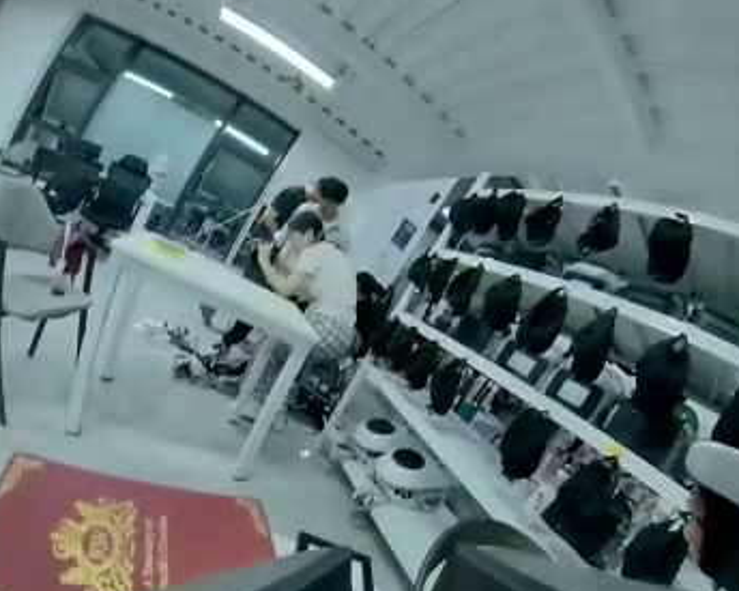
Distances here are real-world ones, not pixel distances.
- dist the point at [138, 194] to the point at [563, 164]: 4.15 m
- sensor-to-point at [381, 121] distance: 3.91 m
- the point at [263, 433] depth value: 1.28 m
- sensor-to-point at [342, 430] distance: 1.84 m
